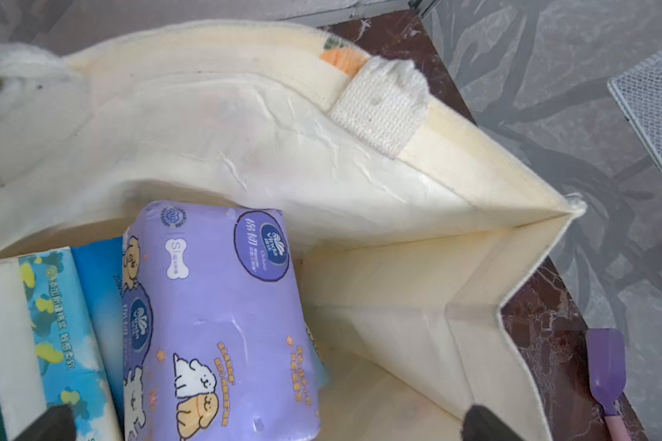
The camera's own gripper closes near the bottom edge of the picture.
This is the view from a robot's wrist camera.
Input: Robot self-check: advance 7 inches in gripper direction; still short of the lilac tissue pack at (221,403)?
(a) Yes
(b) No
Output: b
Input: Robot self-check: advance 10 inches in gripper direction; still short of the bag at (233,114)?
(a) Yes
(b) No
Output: b
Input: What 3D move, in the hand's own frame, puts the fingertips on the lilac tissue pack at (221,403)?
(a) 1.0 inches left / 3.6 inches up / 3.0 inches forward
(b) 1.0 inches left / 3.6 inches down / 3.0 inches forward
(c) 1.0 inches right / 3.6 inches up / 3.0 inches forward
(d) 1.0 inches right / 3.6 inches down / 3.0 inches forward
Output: b
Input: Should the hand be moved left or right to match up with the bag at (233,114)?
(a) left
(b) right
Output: a
